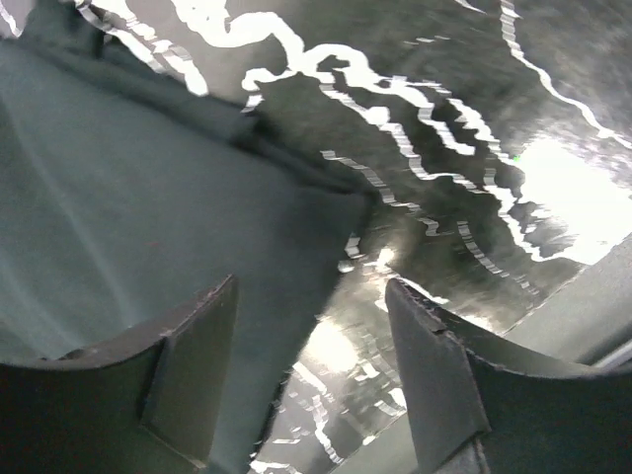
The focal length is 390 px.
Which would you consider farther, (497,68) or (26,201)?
(26,201)

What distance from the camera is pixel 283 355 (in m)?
0.206

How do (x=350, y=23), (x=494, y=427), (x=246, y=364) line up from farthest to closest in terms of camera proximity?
(x=246, y=364) → (x=350, y=23) → (x=494, y=427)

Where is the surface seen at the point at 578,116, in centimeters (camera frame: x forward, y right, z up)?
(13.5, 9.2, 4.4)

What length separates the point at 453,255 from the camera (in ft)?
0.533

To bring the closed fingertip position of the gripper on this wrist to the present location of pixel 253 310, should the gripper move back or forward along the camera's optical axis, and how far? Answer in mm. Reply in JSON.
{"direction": "forward", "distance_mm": 47}

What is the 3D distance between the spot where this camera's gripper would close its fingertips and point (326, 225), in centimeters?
3.7

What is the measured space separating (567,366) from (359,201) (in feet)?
0.365

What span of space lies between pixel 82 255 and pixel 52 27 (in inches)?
4.59

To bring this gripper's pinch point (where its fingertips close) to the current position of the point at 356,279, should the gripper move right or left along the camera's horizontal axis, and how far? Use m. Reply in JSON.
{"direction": "right", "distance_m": 0.020}

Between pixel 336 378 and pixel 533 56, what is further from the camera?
pixel 336 378

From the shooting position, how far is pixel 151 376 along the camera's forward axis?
7.5cm

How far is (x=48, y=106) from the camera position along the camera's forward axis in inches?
7.38

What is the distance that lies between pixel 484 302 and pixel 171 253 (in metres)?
0.148

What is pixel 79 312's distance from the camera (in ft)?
0.734

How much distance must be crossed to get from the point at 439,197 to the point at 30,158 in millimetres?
212

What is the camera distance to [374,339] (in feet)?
0.611

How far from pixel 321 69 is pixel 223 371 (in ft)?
0.415

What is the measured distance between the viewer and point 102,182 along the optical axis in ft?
0.626

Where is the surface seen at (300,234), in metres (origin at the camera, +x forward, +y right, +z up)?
(0.178, -0.008, 0.003)

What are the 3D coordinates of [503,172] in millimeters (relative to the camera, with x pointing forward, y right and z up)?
(148, 72, 26)

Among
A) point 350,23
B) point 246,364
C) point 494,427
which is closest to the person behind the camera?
point 494,427

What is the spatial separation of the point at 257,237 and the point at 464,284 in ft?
0.311

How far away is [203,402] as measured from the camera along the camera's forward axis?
0.358 feet

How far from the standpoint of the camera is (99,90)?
17.9 cm

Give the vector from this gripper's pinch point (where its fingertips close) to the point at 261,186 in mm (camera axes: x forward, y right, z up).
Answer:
(23, -23, 44)

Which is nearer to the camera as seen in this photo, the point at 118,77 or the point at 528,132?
the point at 528,132
